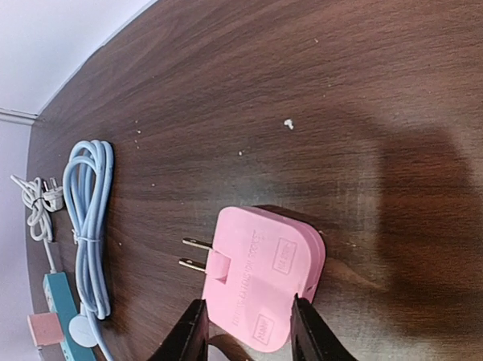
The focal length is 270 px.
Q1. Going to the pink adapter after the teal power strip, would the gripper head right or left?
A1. Right.

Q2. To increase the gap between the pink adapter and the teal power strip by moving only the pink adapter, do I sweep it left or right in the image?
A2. Right.

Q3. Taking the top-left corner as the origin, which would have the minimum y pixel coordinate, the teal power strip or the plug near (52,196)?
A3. The plug.

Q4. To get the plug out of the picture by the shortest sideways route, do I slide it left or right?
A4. Left.

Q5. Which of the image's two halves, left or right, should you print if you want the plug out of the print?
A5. Right.

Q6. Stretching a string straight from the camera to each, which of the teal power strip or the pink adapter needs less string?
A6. The pink adapter.

